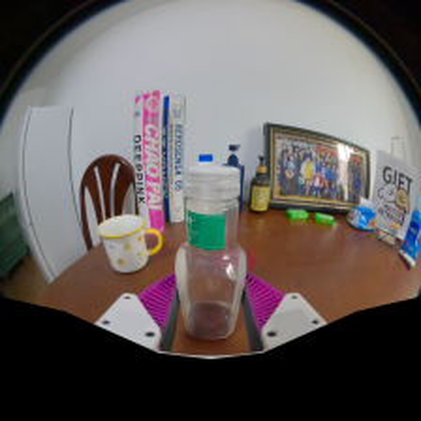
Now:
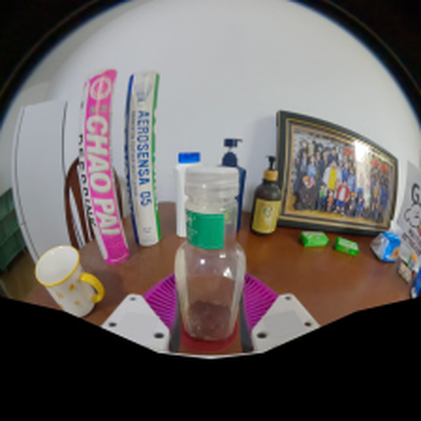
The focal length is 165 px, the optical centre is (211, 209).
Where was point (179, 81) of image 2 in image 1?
[188, 99]
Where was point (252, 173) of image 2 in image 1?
[249, 169]
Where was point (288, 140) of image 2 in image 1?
[272, 144]
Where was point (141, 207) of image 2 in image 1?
[175, 192]
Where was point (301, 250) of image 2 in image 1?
[288, 223]
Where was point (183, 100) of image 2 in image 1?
[191, 115]
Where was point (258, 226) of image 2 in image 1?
[255, 205]
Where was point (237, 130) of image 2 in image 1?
[234, 138]
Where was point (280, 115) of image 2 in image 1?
[266, 126]
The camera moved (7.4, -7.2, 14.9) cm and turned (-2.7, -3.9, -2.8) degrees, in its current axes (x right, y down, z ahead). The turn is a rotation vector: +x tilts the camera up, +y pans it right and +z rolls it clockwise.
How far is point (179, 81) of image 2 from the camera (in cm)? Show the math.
Match in image 1: (188, 99)
Lens distortion: too large to triangulate
Estimated depth: about 43.9 cm
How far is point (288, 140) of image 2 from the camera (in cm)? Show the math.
Match in image 1: (272, 144)
Lens distortion: too large to triangulate
Estimated depth: about 39.9 cm
